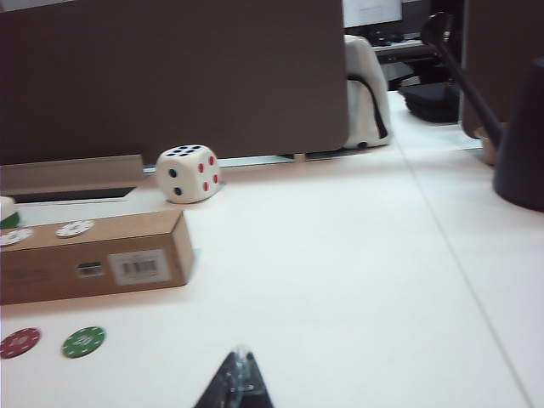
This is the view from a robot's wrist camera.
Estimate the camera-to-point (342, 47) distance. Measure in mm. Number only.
685
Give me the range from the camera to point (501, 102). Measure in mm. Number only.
677
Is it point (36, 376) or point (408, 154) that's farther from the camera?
point (408, 154)
